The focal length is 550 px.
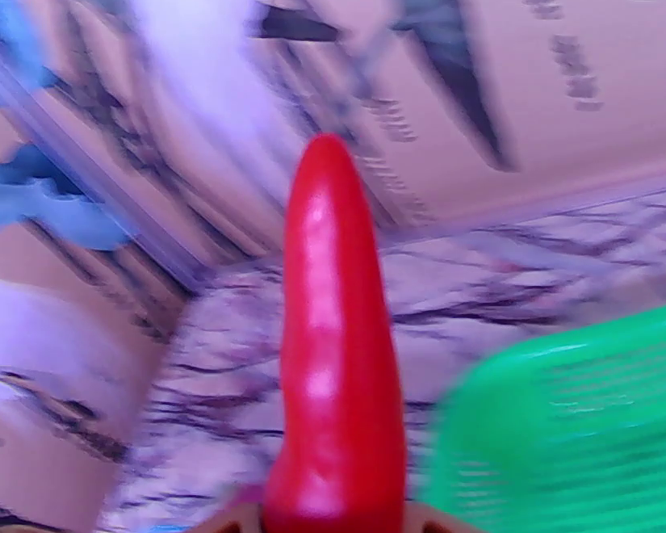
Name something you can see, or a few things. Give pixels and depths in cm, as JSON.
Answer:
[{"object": "red chili", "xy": [333, 326], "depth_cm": 8.1}]

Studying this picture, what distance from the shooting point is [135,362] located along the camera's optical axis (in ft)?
2.50

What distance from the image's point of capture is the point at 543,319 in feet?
1.46

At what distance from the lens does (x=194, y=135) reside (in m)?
0.62

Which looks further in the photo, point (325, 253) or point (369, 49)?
point (369, 49)

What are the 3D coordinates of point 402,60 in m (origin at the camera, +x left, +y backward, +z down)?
(-0.062, -0.460, -0.183)

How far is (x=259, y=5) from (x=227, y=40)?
58mm

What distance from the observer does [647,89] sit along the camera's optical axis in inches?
15.74

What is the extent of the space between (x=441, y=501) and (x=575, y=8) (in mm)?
377

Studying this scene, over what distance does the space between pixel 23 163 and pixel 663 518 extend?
0.81 m

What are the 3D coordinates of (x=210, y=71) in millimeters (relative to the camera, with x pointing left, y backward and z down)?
(128, -529, -200)

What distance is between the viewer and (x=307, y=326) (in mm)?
83

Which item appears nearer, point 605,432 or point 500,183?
point 605,432

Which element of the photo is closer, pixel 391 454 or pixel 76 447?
pixel 391 454

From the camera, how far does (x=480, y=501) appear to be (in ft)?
1.08

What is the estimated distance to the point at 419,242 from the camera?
1.951 ft

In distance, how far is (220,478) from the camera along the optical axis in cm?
54.0

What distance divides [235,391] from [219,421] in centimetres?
4.2
